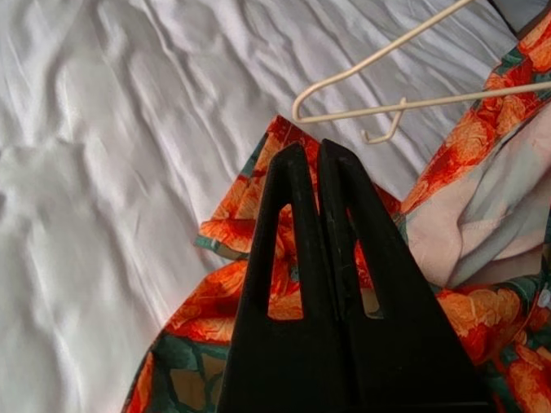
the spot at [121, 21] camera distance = 48.0cm
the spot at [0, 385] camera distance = 30.8cm
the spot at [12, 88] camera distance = 40.4cm
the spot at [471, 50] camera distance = 69.5cm
